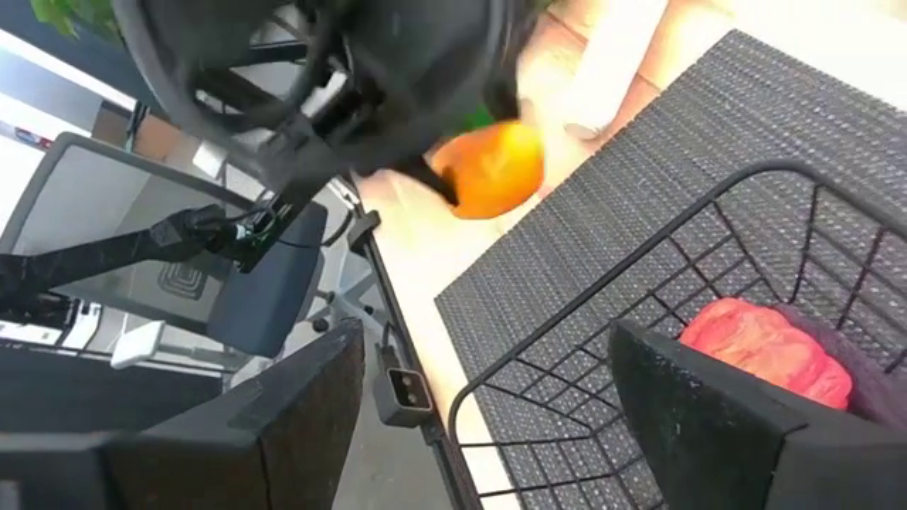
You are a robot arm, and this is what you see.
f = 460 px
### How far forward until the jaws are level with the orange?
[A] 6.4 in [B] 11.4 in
A

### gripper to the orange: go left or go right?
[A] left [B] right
B

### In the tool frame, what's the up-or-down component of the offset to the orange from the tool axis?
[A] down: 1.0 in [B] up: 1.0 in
B

